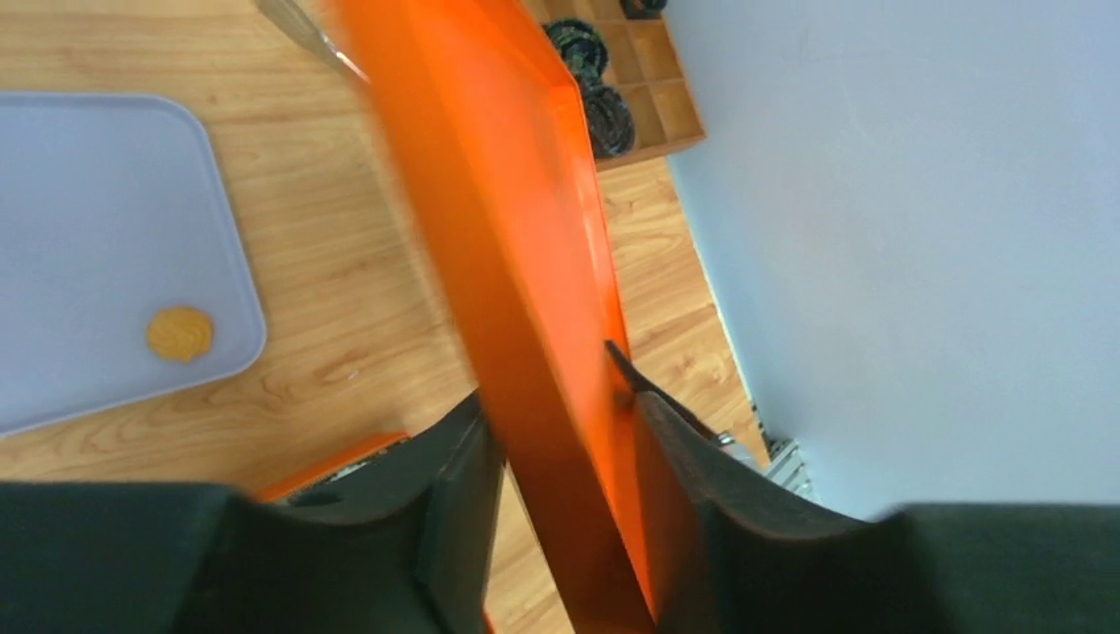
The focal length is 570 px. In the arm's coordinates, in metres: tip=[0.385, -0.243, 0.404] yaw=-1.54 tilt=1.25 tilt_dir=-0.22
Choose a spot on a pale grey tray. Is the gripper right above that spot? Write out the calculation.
Pale grey tray: at (118, 230)
Where the gripper would land: (275, 453)
Error right in the image ~ -0.132 m
Error up in the image ~ 0.148 m
Image right, in the arm's axes = (cos(yaw), sin(yaw)) = (cos(-1.54), sin(-1.54)) = (0.031, -1.000)
Image up, in the arm's axes = (-sin(yaw), cos(yaw)) = (1.000, 0.031)
Move = error right * image right + error up * image up = -0.132 * (0.031, -1.000) + 0.148 * (1.000, 0.031) = (0.144, 0.137) m
Target = tip + move = (0.385, -0.243) + (0.144, 0.137) = (0.529, -0.106) m
Length of the move = sqrt(0.144**2 + 0.137**2) = 0.199 m
Lined up (within 0.02 m)? 0.199 >= 0.02, so no
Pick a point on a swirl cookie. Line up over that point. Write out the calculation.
Swirl cookie: at (180, 329)
Where the gripper would land: (275, 453)
Error right in the image ~ -0.081 m
Error up in the image ~ 0.084 m
Image right, in the arm's axes = (cos(yaw), sin(yaw)) = (cos(-1.54), sin(-1.54)) = (0.031, -1.000)
Image up, in the arm's axes = (-sin(yaw), cos(yaw)) = (1.000, 0.031)
Move = error right * image right + error up * image up = -0.081 * (0.031, -1.000) + 0.084 * (1.000, 0.031) = (0.081, 0.084) m
Target = tip + move = (0.385, -0.243) + (0.081, 0.084) = (0.466, -0.159) m
Length of the move = sqrt(0.081**2 + 0.084**2) = 0.117 m
Lined up before moving (within 0.02 m)? 0.117 >= 0.02, so no
